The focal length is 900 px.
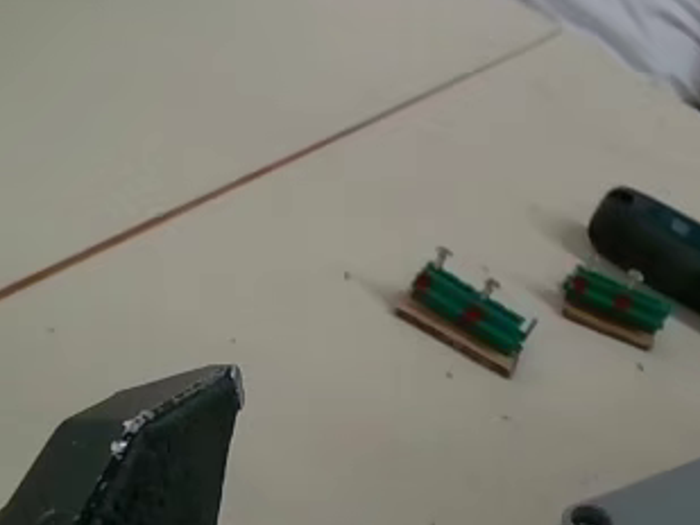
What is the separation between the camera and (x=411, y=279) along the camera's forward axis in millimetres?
353

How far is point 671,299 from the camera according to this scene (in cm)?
41.1

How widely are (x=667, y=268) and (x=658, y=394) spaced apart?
7.9cm

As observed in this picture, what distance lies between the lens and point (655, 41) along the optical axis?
1.075m

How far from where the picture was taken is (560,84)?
1.984 ft

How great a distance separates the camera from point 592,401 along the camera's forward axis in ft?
1.081

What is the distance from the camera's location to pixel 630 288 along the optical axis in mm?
374

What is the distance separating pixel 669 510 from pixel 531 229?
268mm

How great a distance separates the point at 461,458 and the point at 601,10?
91.0 centimetres

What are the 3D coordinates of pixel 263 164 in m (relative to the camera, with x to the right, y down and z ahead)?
(-0.035, -0.041, 0.384)

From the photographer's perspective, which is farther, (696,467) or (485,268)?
(485,268)

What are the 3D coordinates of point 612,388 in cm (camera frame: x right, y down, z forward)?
(10.3, 4.9, 34.1)

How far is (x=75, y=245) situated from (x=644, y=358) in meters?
0.226

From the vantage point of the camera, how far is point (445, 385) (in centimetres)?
30.7

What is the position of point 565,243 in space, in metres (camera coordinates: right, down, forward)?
(0.104, -0.010, 0.424)

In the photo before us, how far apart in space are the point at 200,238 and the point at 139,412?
0.252m

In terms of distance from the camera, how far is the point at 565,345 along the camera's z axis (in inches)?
13.90

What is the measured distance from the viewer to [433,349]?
0.321 metres
